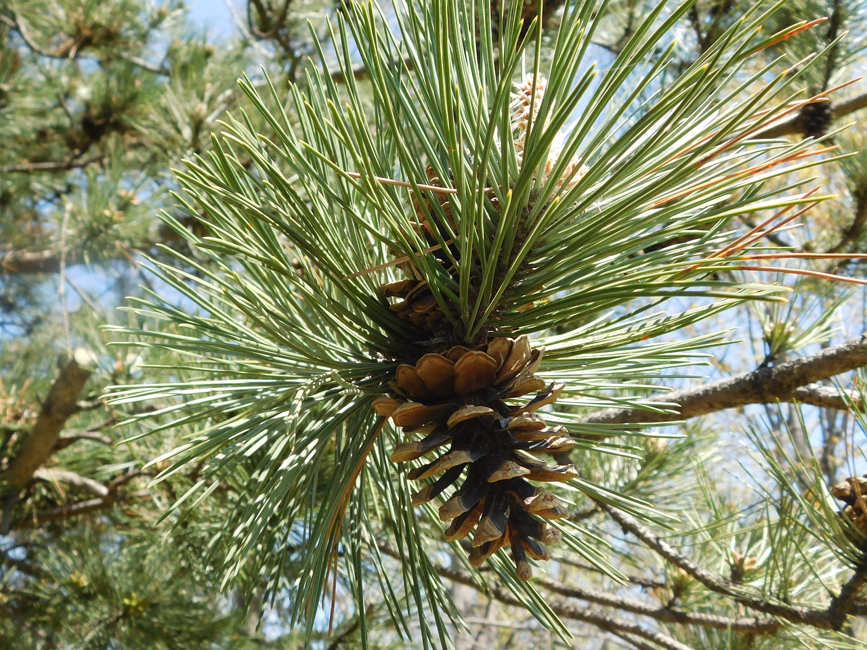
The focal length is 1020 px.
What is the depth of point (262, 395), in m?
0.368
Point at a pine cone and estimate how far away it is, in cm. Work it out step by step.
Position in the image: (483, 445)
Edge pixels: (448, 351), (532, 573)
Size in the image = √((532 − 448)² + (573 − 351)²) = 237 px
True size ≈ 7.7 cm
Distance from the camera = focal length × true size ÷ size in the image = 1020 × 7.7 ÷ 237 = 33.1 cm
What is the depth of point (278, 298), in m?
0.359
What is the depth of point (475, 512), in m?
0.327
